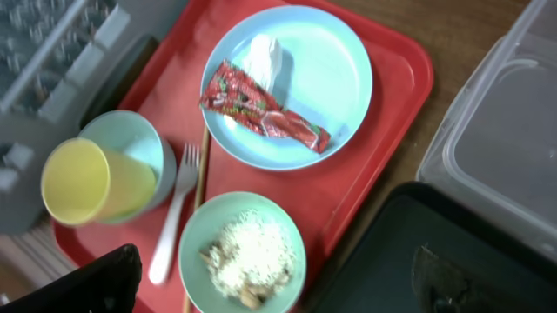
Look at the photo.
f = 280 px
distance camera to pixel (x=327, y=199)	11 inches
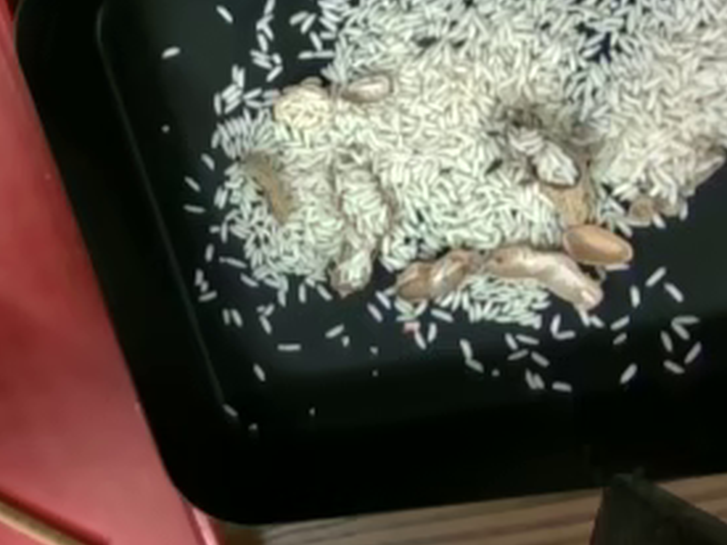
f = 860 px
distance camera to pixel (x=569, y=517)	12 inches
